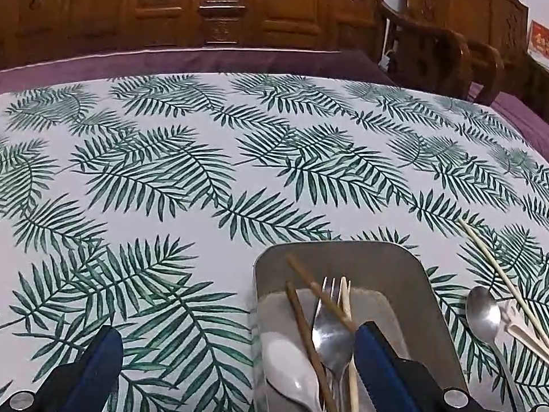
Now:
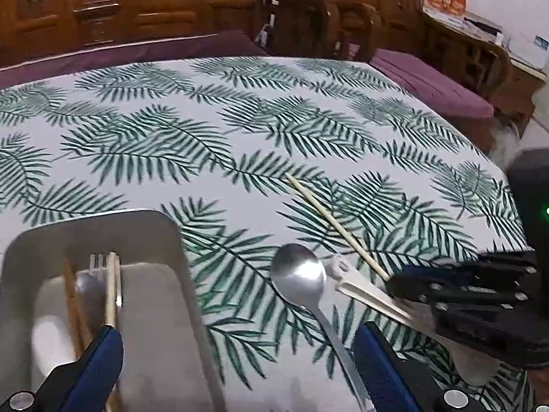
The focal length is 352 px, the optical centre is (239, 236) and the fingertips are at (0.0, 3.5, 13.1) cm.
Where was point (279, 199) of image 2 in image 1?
[456, 241]
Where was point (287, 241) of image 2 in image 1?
[470, 283]
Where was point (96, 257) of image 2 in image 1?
[328, 280]
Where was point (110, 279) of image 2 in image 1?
[345, 302]
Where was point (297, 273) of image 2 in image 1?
[488, 316]
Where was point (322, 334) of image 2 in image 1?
[497, 367]
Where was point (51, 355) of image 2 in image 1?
[294, 376]
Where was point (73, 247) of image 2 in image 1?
[316, 268]
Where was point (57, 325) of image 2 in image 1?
[294, 344]
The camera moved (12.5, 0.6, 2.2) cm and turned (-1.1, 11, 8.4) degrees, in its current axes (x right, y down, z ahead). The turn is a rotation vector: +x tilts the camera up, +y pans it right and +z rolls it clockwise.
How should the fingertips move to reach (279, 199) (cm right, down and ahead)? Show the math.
Same point in image 1: (456, 241)
Lens distortion: too large to triangulate
Estimated depth ≈ 33.8 cm
Right of the camera = (x - centre x) · depth / focal length = (279 - 239) · 33.8 / 352 = 3.8 cm
Down from the camera = (y - centre y) · depth / focal length = (199 - 236) · 33.8 / 352 = -3.6 cm
From the fingertips = (right, down, depth) - fingertips = (3.8, -3.6, 33.8) - (0.0, 3.5, 13.1) = (3.8, -7.1, 20.7) cm
Between the fingers? no
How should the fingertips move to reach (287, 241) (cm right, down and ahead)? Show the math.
Same point in image 1: (470, 283)
Lens distortion: too large to triangulate
Estimated depth ≈ 30.0 cm
Right of the camera = (x - centre x) · depth / focal length = (287 - 239) · 30.0 / 352 = 4.1 cm
Down from the camera = (y - centre y) · depth / focal length = (241 - 236) · 30.0 / 352 = 0.4 cm
From the fingertips = (right, down, depth) - fingertips = (4.1, 0.4, 30.0) - (0.0, 3.5, 13.1) = (4.1, -3.1, 16.9) cm
Between the fingers? no
